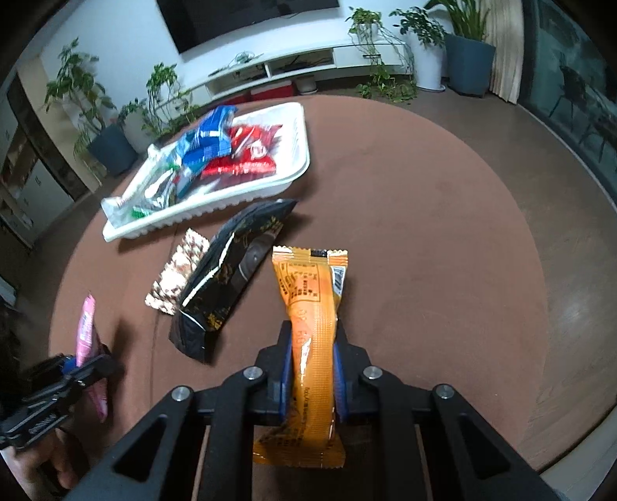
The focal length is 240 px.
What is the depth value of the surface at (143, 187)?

25.1 cm

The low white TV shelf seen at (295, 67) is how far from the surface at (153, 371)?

198.3 cm

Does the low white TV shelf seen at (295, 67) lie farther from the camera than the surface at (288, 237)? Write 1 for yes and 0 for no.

1

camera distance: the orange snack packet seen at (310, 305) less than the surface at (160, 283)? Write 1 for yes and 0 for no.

1

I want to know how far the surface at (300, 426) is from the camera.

7.4 cm

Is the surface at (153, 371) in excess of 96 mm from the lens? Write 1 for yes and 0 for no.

1

